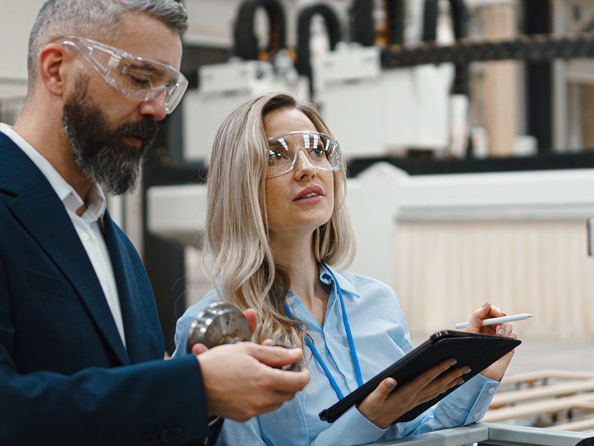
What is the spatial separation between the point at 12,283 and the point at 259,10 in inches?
360

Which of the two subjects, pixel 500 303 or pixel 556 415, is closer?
pixel 556 415

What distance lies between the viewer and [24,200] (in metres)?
1.45

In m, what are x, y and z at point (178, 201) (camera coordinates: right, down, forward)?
(-0.79, -0.15, 7.20)

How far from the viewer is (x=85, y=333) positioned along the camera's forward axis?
146cm

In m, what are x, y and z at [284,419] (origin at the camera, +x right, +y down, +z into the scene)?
(-0.02, 0.32, 1.76)

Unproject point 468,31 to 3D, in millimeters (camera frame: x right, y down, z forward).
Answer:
(1446, -1615, 8883)

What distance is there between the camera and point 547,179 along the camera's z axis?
5.74 metres

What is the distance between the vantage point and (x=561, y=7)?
11474 mm

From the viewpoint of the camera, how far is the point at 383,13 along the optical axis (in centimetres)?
764

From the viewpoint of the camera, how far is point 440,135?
6.68 metres

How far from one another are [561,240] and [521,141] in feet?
13.0

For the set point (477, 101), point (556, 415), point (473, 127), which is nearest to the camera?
point (556, 415)

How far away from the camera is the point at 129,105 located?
1.50 metres

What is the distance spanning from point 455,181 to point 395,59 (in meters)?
0.94

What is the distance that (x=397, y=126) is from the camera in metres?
6.60

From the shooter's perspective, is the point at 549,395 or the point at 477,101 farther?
the point at 477,101

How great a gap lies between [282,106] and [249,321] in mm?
611

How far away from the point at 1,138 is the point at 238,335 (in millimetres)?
426

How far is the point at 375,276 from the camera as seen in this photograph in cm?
639

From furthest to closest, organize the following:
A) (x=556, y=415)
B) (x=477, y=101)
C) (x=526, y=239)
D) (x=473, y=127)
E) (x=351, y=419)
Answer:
1. (x=477, y=101)
2. (x=473, y=127)
3. (x=526, y=239)
4. (x=556, y=415)
5. (x=351, y=419)

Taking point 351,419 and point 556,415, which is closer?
point 351,419

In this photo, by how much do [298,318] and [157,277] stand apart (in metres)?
6.11
